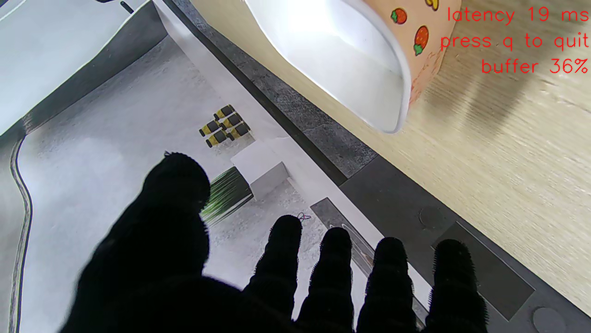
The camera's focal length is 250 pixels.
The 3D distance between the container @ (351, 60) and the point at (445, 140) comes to 0.128 meters.
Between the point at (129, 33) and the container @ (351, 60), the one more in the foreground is the container @ (351, 60).
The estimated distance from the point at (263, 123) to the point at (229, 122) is 0.079 meters.
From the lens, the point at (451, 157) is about 0.279 meters away.
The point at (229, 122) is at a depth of 0.574 meters.
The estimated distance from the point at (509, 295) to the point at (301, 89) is 0.437 meters.
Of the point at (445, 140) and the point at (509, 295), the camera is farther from the point at (509, 295).
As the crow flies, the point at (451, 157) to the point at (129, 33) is 1.051 meters.
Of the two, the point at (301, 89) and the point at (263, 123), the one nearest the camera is the point at (301, 89).
